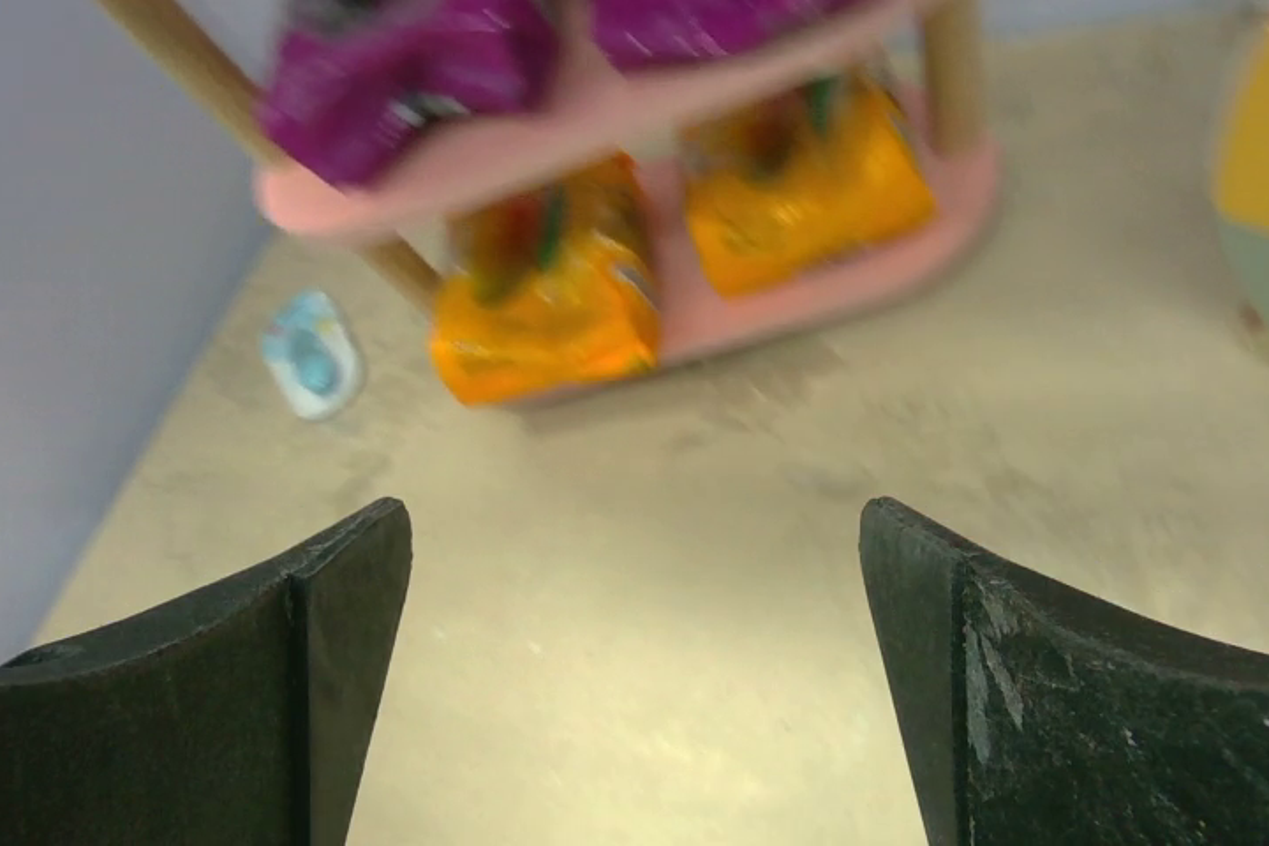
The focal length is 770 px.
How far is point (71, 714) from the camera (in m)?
0.060
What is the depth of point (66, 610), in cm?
63.5
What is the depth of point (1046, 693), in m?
0.082
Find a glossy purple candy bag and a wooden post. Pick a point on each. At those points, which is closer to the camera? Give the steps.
Glossy purple candy bag: at (393, 66), depth ≈ 32.9 cm
Wooden post: at (954, 118), depth ≈ 43.1 cm
Depths: 32.9 < 43.1
Answer: glossy purple candy bag
